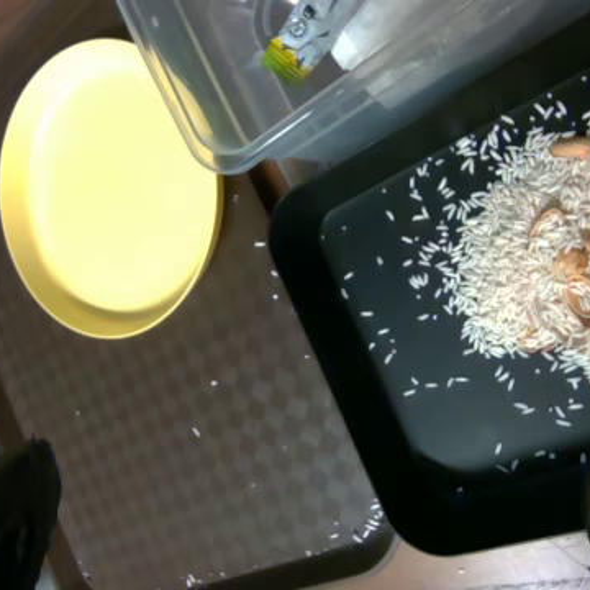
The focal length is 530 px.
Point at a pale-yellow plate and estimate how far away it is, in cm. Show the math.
Position in the image: (108, 194)
Opposite edges: (28, 84), (171, 311)
Size in the image = √((171 − 28)² + (311 − 84)²) = 268 px
Physical size ≈ 17.9 cm
Depth = focal length × physical size / size in the image = 530 × 17.9 / 268 = 35.4 cm
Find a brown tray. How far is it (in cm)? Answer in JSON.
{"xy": [222, 507], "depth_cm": 34.2}
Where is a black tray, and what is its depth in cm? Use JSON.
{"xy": [461, 507], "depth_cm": 27.0}
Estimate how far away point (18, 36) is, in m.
0.363
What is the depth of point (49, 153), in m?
0.365
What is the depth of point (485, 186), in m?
0.252
